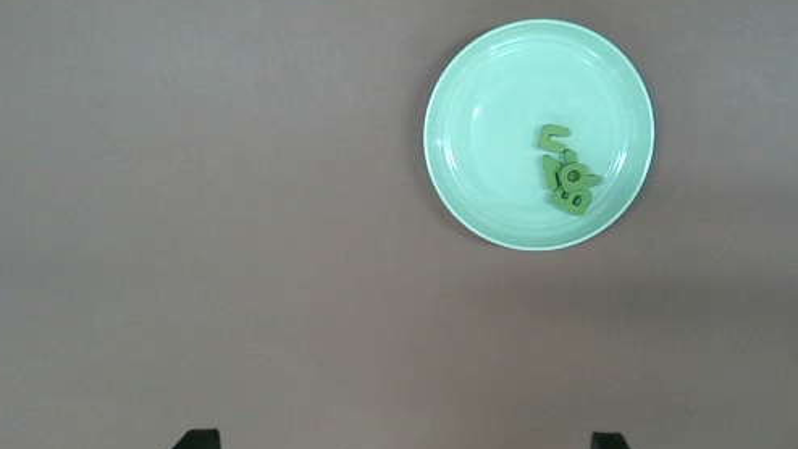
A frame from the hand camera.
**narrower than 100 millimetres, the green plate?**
No.

